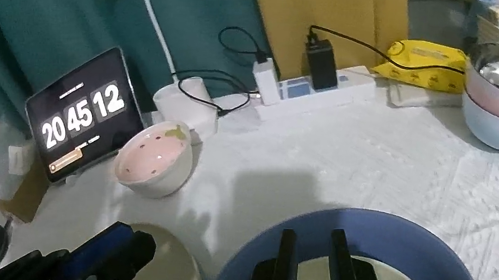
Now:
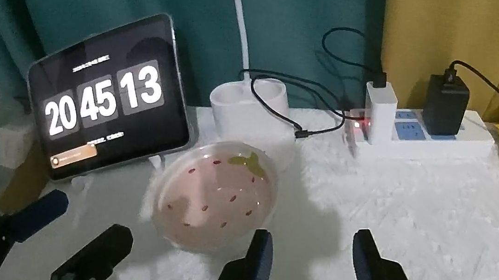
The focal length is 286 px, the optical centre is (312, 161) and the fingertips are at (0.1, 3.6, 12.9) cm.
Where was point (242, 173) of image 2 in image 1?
[174, 141]
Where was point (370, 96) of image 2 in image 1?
[254, 70]
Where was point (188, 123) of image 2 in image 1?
[142, 119]
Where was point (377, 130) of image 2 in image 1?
[265, 93]
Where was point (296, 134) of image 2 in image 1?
[218, 113]
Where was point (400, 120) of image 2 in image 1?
[293, 85]
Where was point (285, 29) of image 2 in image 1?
[195, 39]
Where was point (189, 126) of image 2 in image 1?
[143, 122]
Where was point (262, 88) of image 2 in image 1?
[187, 85]
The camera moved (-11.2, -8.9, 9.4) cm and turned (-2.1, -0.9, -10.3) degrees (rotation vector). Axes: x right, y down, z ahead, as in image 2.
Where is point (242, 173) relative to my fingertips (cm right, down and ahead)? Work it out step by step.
Match in image 1: (174, 141)
Lens distortion: too large to triangulate
Depth by eye ~ 28.5 cm
Right of the camera = (x - centre x) * depth / focal length = (242 - 312) * 28.5 / 286 = -7.0 cm
Down from the camera = (y - centre y) * depth / focal length = (173 - 161) * 28.5 / 286 = 1.2 cm
From the fingertips = (right, down, depth) - fingertips = (-7.0, 1.2, 28.5) - (0.1, 3.6, 12.9) = (-7.1, -2.4, 15.6) cm
Between the fingers? no
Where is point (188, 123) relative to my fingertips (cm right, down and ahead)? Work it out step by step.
Match in image 1: (142, 119)
Lens distortion: too large to triangulate
Depth by eye ~ 33.0 cm
Right of the camera ~ -15.4 cm
Down from the camera ~ -4.8 cm
From the fingertips = (right, down, depth) - fingertips = (-15.4, -4.8, 33.0) - (0.1, 3.6, 12.9) = (-15.5, -8.4, 20.1) cm
Between the fingers? no
